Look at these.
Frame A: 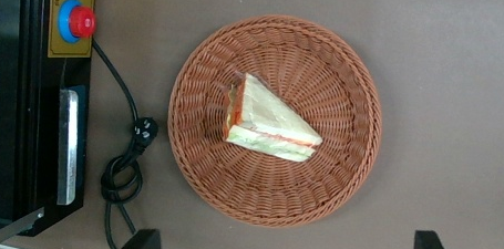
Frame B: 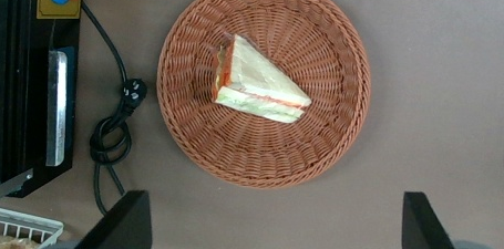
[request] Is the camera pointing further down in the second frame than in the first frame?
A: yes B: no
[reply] A
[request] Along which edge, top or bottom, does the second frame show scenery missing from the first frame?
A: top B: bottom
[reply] B
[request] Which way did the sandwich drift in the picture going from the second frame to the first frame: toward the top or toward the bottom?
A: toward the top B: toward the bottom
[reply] B
